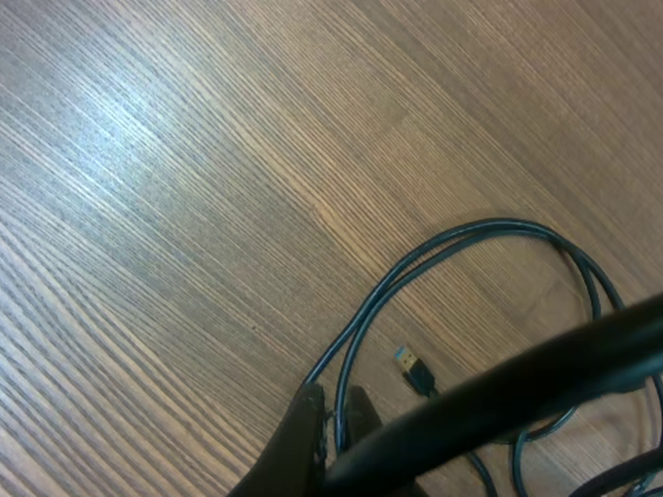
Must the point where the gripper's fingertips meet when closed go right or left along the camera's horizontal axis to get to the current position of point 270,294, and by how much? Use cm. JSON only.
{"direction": "left", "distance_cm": 3.7}

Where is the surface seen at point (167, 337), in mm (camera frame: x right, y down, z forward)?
(-93, 51, 256)

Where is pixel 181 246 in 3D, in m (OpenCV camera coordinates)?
(-0.087, -0.001, 0.261)

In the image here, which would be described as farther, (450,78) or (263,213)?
(450,78)

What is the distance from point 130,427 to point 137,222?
114 mm

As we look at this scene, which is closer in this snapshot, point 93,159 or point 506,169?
point 93,159

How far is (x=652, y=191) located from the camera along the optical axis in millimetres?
356

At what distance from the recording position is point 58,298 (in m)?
0.24

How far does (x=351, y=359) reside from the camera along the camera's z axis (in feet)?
0.92

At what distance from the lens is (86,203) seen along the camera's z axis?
0.25 meters

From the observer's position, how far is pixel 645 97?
36.1cm

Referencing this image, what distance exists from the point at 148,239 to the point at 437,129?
20.1cm

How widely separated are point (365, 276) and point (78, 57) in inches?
8.34

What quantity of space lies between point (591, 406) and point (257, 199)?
285 mm

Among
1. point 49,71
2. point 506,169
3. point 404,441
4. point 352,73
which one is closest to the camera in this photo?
point 404,441

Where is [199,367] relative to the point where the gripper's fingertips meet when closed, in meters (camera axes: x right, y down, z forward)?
(-0.076, 0.035, 0.164)

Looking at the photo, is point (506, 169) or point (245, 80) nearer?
point (245, 80)

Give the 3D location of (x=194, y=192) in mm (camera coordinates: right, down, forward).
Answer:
(-81, -33, 265)

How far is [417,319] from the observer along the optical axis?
29.6cm

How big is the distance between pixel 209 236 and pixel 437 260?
0.486 feet

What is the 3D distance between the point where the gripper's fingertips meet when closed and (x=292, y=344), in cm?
18.2

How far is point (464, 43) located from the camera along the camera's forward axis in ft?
1.05

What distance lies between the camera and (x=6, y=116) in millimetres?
243

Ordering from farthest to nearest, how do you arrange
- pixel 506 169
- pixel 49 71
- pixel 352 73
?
pixel 506 169
pixel 352 73
pixel 49 71

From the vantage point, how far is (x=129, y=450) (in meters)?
0.25

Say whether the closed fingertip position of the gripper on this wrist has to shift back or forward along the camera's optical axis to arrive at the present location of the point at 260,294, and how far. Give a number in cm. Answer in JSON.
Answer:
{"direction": "forward", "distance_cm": 17.6}

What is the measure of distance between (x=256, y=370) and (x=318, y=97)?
17.6 cm
